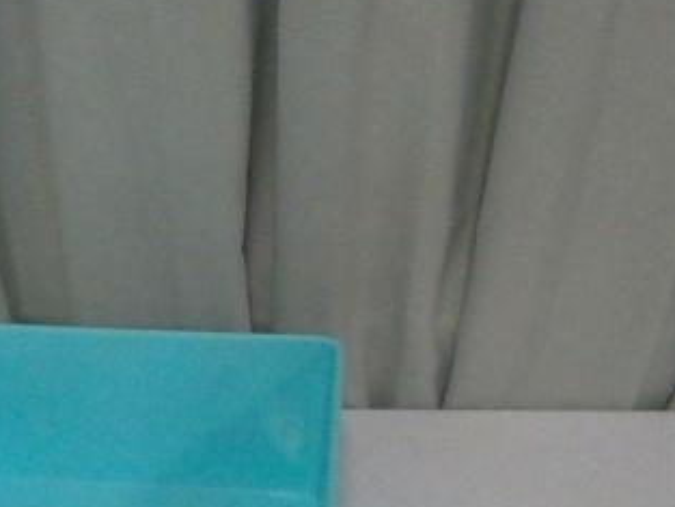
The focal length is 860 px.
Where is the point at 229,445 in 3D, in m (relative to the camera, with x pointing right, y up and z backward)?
(-0.060, -0.107, -0.471)

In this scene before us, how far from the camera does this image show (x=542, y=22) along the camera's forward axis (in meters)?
0.442

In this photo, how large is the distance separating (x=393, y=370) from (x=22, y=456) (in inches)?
9.31

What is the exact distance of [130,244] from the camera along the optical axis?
19.62 inches

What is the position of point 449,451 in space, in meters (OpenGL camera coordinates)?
(0.070, -0.123, -0.530)

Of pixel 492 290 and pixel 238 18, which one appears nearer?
pixel 238 18

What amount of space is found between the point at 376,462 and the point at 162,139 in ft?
0.746

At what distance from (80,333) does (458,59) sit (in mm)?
242

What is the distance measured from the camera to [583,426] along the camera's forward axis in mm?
561

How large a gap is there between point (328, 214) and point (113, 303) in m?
0.144

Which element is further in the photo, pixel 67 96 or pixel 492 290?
pixel 492 290

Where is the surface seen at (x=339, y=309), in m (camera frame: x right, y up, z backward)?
(0.001, -0.035, -0.527)

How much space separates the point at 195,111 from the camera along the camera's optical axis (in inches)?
18.14

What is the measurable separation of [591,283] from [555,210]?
5.7 cm

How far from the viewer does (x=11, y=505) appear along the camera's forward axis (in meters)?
0.465

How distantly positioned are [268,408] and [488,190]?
0.561 feet

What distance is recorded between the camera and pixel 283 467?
0.477 m

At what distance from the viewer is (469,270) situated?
0.523 metres

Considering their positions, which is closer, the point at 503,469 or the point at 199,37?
the point at 199,37

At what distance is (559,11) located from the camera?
17.30 inches

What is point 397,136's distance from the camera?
482 mm
